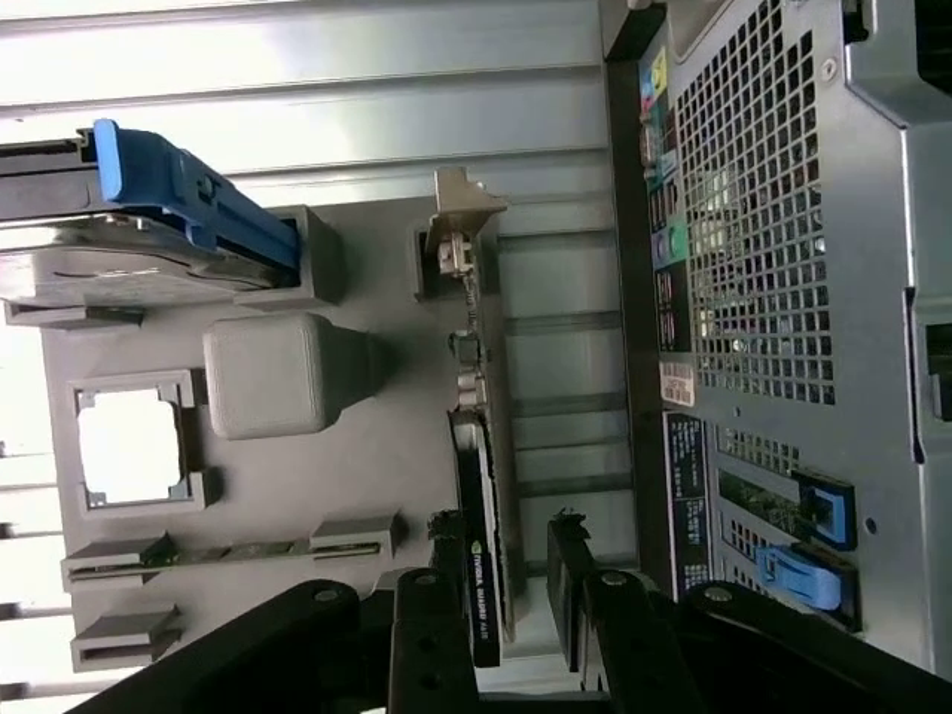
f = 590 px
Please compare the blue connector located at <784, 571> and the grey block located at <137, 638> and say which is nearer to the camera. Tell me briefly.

The blue connector is closer.

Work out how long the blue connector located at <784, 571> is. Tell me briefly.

2.3 centimeters, roughly.

